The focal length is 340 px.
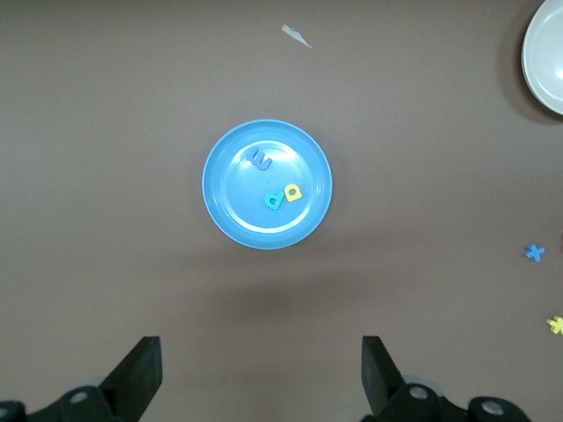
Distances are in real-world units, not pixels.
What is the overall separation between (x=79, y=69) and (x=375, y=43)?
45.6cm

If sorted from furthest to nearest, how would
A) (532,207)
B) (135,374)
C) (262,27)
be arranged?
(532,207) > (262,27) > (135,374)

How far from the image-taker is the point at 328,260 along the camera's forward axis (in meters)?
0.558

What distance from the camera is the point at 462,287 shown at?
0.566 metres

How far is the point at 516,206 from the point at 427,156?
0.170 m

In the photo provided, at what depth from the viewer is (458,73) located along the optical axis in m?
0.527

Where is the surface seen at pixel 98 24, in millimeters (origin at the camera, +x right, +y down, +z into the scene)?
(-283, -290, 513)

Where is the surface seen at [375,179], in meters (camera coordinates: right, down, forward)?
(0.145, -0.056, 0.544)

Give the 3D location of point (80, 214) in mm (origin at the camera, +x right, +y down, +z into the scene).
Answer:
(-329, 0, 546)

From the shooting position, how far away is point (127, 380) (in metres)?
0.117

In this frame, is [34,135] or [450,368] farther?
[450,368]

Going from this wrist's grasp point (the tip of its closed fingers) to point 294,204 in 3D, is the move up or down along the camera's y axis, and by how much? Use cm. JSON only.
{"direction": "up", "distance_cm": 7.9}

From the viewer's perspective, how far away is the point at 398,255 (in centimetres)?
55.8

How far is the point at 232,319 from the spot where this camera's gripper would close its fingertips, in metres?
0.426

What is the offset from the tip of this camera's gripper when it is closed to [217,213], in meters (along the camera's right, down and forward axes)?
(-0.093, -0.065, 0.368)

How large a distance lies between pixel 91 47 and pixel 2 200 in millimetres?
283

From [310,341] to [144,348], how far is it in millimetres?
477

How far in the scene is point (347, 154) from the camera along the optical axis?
0.539 m

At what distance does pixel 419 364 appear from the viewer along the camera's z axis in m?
0.580

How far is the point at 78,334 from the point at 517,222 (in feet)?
2.471

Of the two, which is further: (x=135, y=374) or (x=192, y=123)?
(x=192, y=123)

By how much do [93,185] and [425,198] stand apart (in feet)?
1.745

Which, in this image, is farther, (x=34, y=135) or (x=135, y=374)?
(x=34, y=135)

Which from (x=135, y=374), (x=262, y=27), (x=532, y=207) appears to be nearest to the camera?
(x=135, y=374)

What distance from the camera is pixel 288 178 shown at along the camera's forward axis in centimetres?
53.9

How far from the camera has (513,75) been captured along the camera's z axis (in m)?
0.528

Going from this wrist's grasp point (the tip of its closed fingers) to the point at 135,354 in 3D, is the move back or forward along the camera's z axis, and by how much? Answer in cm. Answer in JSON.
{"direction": "back", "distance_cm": 3.3}
